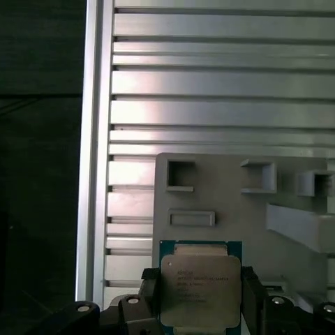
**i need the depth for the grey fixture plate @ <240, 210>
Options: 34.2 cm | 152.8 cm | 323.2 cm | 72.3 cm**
34.2 cm

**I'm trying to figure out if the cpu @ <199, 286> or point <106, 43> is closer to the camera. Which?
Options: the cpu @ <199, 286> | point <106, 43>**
the cpu @ <199, 286>

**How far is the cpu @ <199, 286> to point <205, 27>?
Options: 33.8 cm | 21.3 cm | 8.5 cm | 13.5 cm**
33.8 cm

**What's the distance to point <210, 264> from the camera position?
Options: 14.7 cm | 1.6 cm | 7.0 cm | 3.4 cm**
14.7 cm

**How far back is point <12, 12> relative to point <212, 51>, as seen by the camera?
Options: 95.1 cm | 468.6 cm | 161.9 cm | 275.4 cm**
95.1 cm

